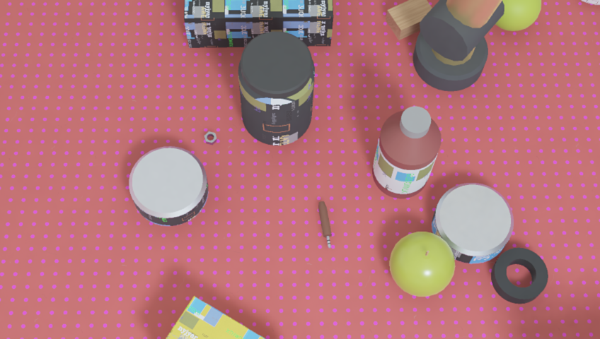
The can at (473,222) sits 101.0 cm from the camera.
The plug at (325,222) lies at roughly 103.4 cm from the camera.
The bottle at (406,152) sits 96.3 cm from the camera.
